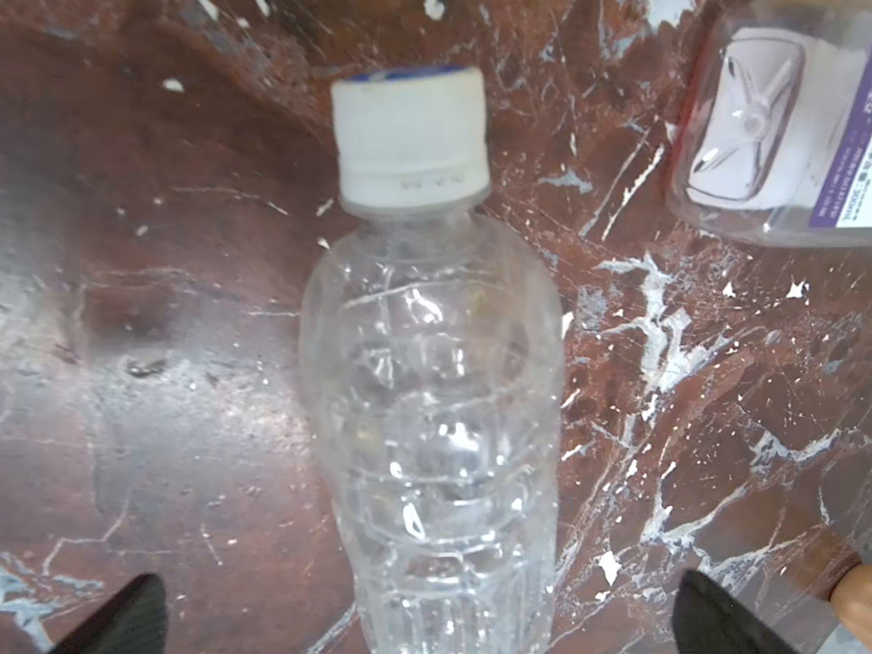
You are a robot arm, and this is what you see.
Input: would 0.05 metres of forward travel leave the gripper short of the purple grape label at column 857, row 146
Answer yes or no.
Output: yes
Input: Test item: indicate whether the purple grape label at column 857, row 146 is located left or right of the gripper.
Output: Right, I think.
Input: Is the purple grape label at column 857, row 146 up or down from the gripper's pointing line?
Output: Move up.
